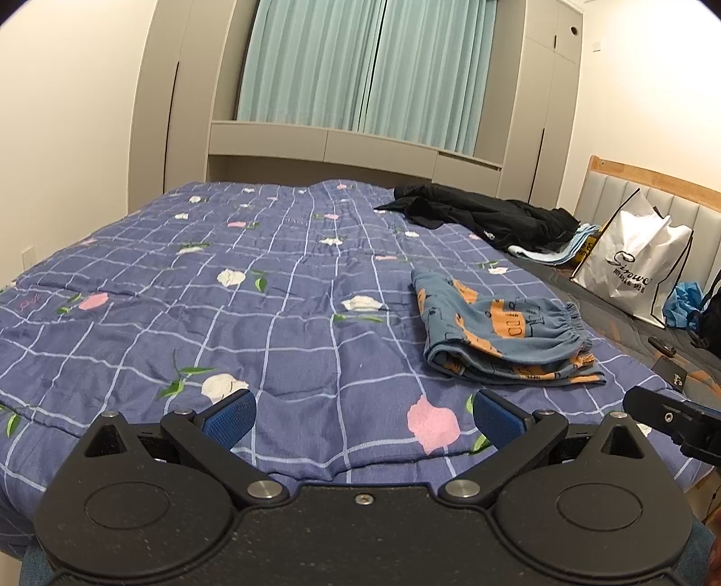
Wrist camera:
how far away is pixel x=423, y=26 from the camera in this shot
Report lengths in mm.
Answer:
1796
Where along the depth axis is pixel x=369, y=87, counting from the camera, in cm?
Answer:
200.0
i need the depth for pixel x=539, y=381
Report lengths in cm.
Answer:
29.7
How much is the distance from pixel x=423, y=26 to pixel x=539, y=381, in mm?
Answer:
2659
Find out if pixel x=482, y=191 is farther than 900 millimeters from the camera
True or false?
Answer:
true
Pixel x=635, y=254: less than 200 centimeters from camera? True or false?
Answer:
true
